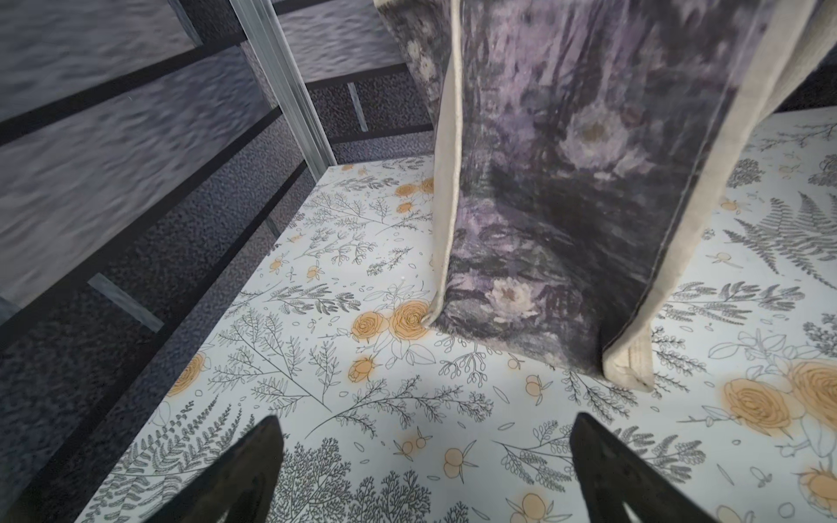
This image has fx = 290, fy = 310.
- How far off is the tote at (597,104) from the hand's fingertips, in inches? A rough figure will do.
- 5 in
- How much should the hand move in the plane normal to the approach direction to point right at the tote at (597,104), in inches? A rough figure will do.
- right 3 in, up 3 in
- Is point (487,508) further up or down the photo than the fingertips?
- down
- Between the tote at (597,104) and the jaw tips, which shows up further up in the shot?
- the tote at (597,104)
